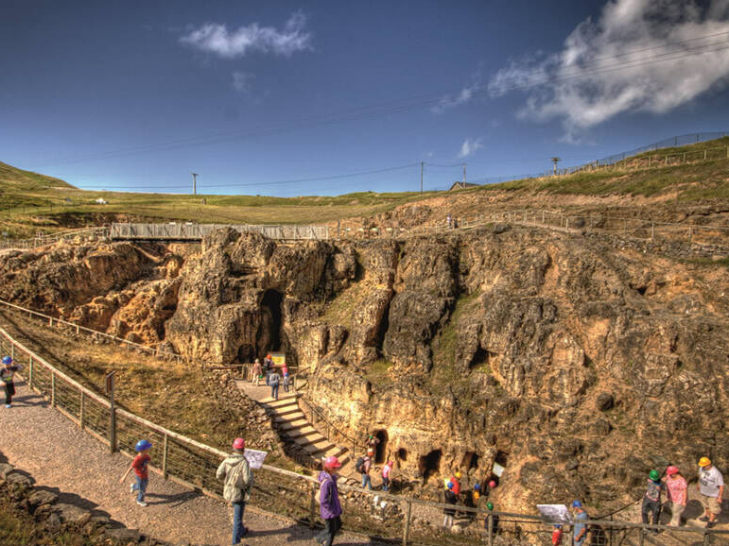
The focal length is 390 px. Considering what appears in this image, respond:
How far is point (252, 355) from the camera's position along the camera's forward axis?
28608 millimetres

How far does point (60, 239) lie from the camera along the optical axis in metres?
37.1

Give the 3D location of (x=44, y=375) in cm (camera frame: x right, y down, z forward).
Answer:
(-1168, 375, 1413)

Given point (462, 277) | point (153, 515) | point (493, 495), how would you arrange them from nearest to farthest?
point (153, 515) → point (493, 495) → point (462, 277)

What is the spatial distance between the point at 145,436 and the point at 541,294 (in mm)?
20243

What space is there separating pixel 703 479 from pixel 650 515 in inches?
73.2

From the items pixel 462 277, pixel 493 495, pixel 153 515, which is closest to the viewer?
pixel 153 515

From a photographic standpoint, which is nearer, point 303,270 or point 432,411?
point 432,411

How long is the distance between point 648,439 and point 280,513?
15709 mm

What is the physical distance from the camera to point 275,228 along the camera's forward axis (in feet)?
118

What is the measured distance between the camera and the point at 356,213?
6240 cm

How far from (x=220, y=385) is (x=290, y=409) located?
4.38 metres

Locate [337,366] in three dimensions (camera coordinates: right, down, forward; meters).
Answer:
(-1.79, 6.04, 25.25)

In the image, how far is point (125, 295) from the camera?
31.5m

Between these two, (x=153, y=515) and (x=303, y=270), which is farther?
(x=303, y=270)

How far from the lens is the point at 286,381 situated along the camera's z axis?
25100mm

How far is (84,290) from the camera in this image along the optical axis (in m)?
30.5

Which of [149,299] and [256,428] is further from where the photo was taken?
[149,299]

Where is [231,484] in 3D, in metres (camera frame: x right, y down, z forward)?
(-2.54, 4.03, 7.38)

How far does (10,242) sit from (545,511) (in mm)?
47337

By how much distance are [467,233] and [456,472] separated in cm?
1632

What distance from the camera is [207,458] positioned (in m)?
13.1

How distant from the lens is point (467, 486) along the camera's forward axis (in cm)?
1913
